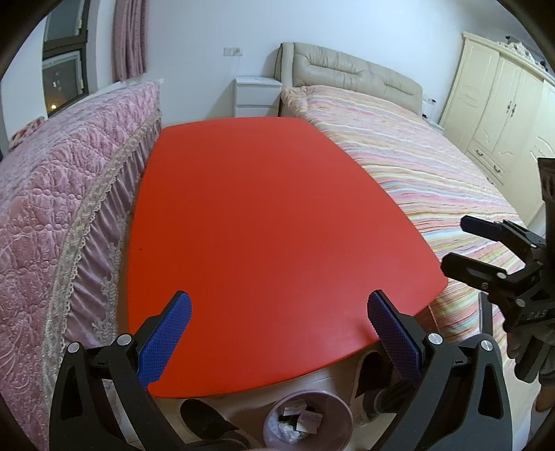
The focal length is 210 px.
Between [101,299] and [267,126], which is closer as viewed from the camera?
[101,299]

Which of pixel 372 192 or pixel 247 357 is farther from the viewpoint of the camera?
pixel 372 192

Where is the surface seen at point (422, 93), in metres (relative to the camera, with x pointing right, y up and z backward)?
(1.650, 1.641, -1.639)

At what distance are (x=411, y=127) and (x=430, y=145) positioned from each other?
0.324 m

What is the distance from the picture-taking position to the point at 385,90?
154.1 centimetres

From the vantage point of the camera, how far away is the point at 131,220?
1.422ft

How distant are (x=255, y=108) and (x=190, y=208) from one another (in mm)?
1481

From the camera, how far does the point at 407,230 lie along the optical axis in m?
0.382

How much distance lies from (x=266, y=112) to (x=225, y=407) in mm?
1841

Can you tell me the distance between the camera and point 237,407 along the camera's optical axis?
0.486 metres

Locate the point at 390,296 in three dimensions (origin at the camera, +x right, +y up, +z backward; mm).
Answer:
(164, -91, -278)

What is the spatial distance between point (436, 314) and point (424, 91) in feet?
9.257

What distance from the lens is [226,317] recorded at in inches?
9.15

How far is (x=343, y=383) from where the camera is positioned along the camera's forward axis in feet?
1.862

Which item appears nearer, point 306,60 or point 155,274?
point 155,274

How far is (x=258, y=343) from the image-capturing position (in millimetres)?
218

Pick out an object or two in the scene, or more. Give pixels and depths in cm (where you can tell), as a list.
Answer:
- pink quilted bench (52, 215)
- striped bed (416, 167): 76.8 cm
- cream wardrobe (503, 104)
- small pink trash bin (309, 422)
- white nightstand (257, 95): 139.3 cm
- red table (271, 222): 34.5 cm

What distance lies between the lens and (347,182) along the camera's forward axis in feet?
1.512
